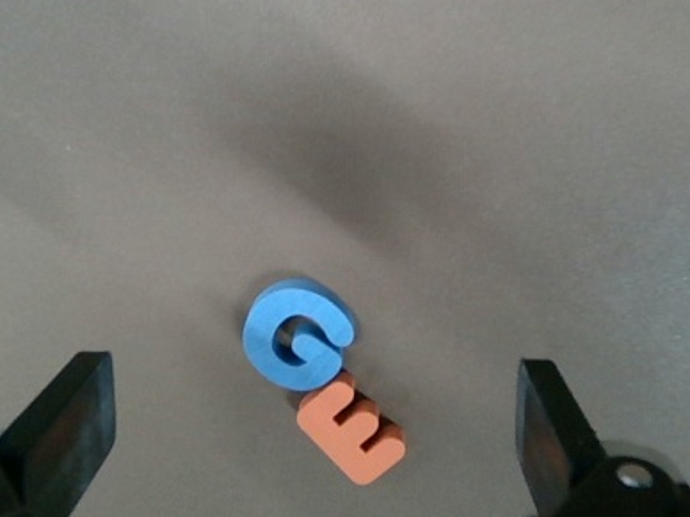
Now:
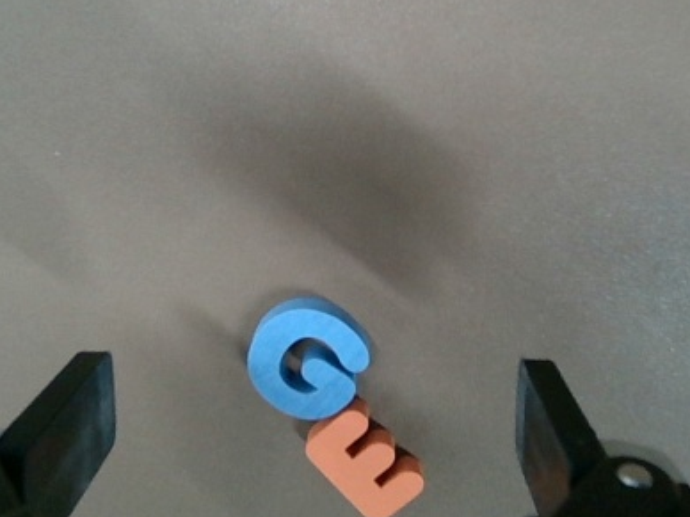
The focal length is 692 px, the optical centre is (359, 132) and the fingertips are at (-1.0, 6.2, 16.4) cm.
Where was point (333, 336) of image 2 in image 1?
[320, 314]
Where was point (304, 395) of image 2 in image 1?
[295, 368]
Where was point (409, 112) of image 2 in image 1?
[390, 108]
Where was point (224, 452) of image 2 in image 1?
[223, 421]
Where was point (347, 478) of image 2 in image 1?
[335, 445]
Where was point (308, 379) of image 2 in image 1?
[298, 353]
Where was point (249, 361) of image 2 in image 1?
[245, 336]
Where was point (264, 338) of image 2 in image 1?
[257, 315]
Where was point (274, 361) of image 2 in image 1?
[267, 337]
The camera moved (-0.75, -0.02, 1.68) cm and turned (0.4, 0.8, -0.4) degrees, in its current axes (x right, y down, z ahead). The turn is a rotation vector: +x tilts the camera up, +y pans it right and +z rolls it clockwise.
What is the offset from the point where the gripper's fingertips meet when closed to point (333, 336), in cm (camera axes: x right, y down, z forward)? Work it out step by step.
In image 1: (320, 314)
Lens distortion: small
With the camera's turn undone = (320, 314) rotated by (-0.4, -0.8, 0.4) degrees = (309, 319)
Parallax in x = 309 - 333 = -24 px
Pixels from centre = 309 - 359 = -50 px
Depth = (focal length * move right - pixels from centre * move ahead) / parallax = (692 * (-0.75) - (-50) * 1.68) / (-24) = (-519 - (-84)) / (-24) = -435 / (-24) = 18.1 cm
Right of the camera = (x - centre x) * depth / focal length = (333 - 359) * 18.1 / 692 = -0.7 cm
Down from the camera = (y - centre y) * depth / focal length = (336 - 132) * 18.1 / 692 = 5.3 cm
Offset = (right, down, depth) - fingertips = (-0.7, 5.3, 18.1) - (-1.0, 6.2, 16.4) = (0.3, -0.9, 1.7) cm
Between the fingers? no
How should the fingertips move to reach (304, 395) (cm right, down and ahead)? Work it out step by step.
In image 1: (295, 368)
Lens distortion: small
With the camera's turn undone = (295, 368) rotated by (-0.4, -0.8, 0.4) degrees = (283, 373)
Parallax in y = 373 - 395 = -22 px
Pixels from centre = 373 - 132 = 241 px
Depth = (focal length * move down - pixels from centre * move ahead) / parallax = (692 * (-0.02) - 241 * 1.68) / (-22) = (-13.84 - 404.88) / (-22) = -418.72 / (-22) = 19.0 cm
Right of the camera = (x - centre x) * depth / focal length = (304 - 359) * 19.0 / 692 = -1.5 cm
Down from the camera = (y - centre y) * depth / focal length = (395 - 132) * 19.0 / 692 = 7.2 cm
Offset = (right, down, depth) - fingertips = (-1.5, 7.2, 19.0) - (-1.0, 6.2, 16.4) = (-0.5, 1.0, 2.6) cm
Between the fingers? no
